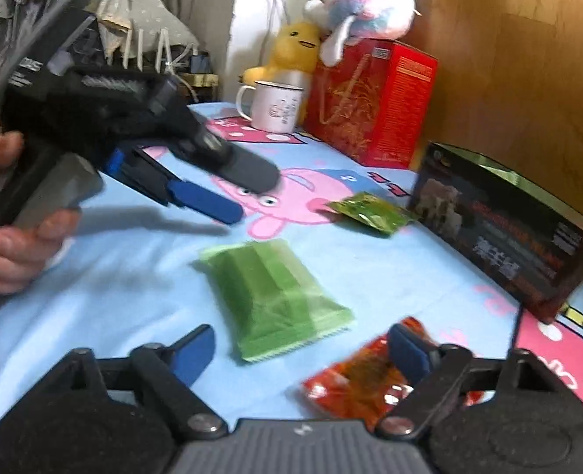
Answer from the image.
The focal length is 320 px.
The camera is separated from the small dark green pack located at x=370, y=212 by two hundred eighty millimetres.
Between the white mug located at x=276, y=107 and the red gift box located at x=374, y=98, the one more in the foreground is the red gift box.
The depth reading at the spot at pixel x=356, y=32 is four hundred twenty-seven millimetres.
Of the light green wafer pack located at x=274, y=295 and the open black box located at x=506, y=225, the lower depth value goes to the light green wafer pack.
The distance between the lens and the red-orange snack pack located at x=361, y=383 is one hundred thirty-eight millimetres.
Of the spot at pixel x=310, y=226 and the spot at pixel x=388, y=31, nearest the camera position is the spot at pixel x=310, y=226.
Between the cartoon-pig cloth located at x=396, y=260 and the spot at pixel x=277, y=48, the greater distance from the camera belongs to the spot at pixel x=277, y=48.
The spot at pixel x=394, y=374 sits one hundred forty-three millimetres from the camera.
